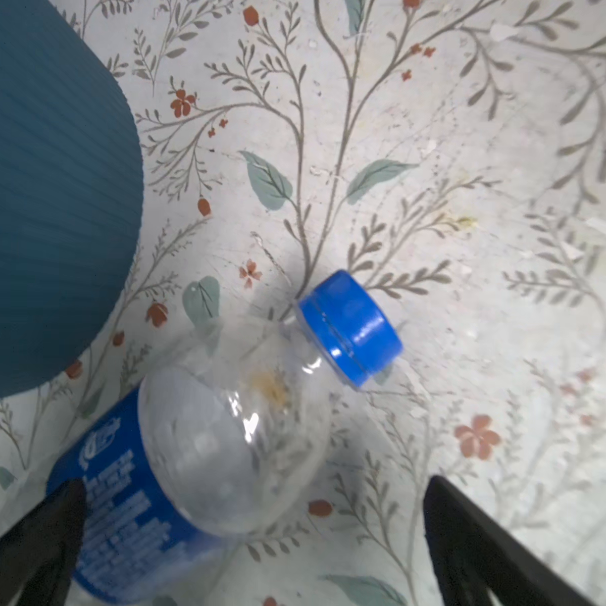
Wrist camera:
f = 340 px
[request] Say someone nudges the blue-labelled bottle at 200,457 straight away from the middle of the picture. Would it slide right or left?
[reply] left
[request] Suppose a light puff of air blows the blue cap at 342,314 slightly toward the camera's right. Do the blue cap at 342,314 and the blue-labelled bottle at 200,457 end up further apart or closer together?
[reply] further apart
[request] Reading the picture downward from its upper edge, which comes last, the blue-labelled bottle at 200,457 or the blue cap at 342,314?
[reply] the blue-labelled bottle
